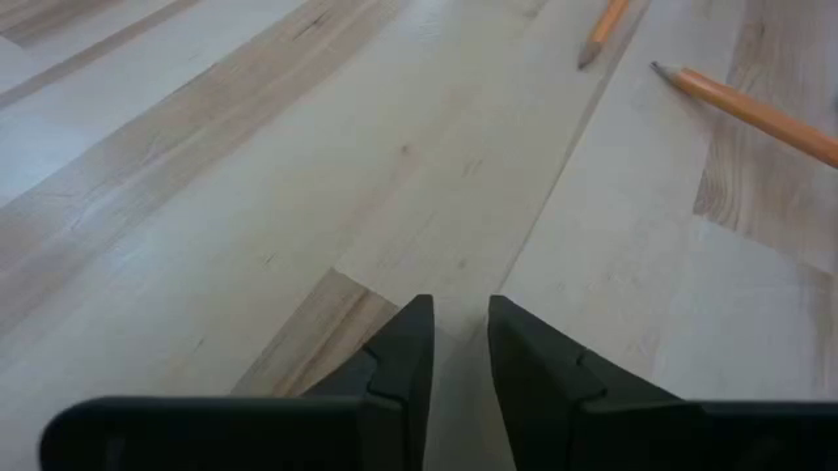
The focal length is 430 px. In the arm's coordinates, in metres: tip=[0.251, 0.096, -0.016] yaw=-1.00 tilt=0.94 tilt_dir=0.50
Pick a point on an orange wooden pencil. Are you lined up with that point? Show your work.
Orange wooden pencil: at (792, 131)
Going straight down, the gripper lands at: (458, 315)
Gap right in the image ≈ 0.117 m
Gap up in the image ≈ 0.065 m
Image right, in the arm's axes = (cos(yaw), sin(yaw)) = (cos(-1.00), sin(-1.00)) = (0.540, -0.841)
Image up, in the arm's axes = (-sin(yaw), cos(yaw)) = (0.841, 0.540)
Move = gap right × image right + gap up × image up = 0.117 × (0.540, -0.841) + 0.065 × (0.841, 0.540) = (0.118, -0.063) m
Goal = tip + move = (0.251, 0.096) + (0.118, -0.063) = (0.369, 0.033) m
Length of the move = √(0.118² + (-0.063)²) = 0.134 m
Lined up (within 0.02 m)? 0.134 ≥ 0.02, so no
